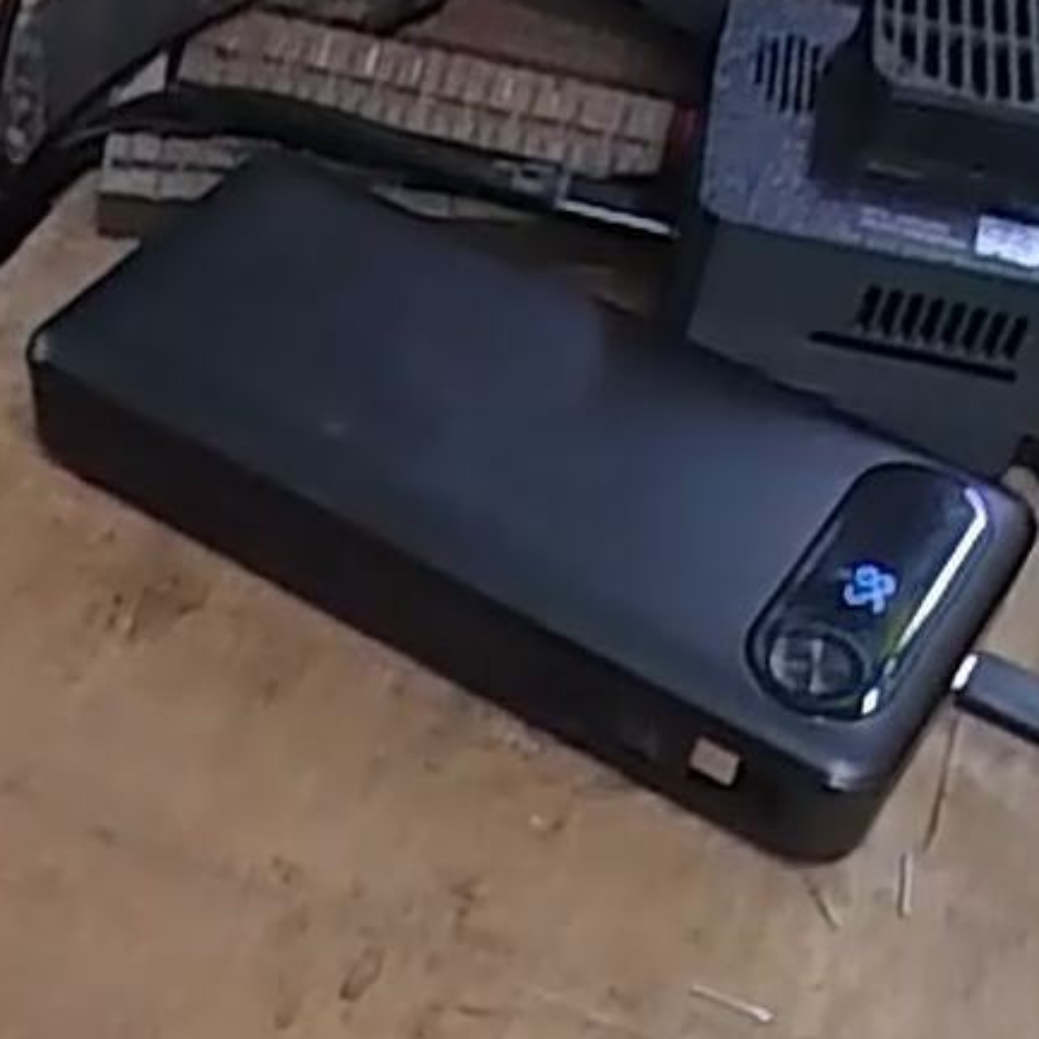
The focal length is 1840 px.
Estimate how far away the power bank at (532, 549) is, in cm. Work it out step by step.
Edge pixels: (89, 283), (938, 708)
True size ≈ 15.5 cm
Apparent size = √((938 - 89)² + (708 - 283)²) = 949 px
Distance = focal length × true size / apparent size = 1840 × 15.5 / 949 = 30.1 cm
